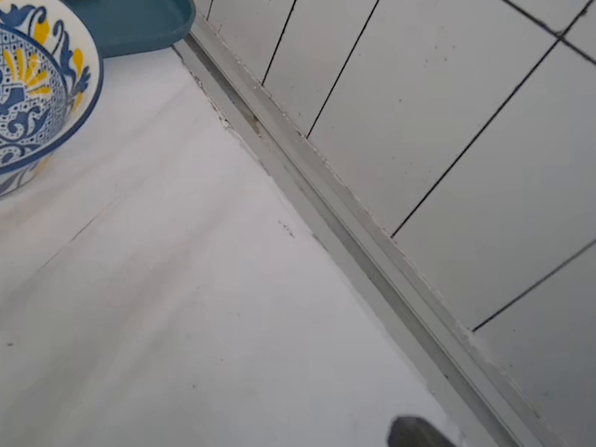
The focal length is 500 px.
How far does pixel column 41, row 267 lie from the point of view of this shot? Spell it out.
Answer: Twenty-three centimetres.
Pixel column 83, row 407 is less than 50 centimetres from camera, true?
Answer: Yep.
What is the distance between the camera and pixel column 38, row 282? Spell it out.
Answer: Twenty-three centimetres.
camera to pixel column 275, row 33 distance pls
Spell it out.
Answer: Forty-five centimetres.
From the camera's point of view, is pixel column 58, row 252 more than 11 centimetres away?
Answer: Yep.
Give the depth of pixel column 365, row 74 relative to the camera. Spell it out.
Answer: Thirty-nine centimetres.
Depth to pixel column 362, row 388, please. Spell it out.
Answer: Twenty-seven centimetres.
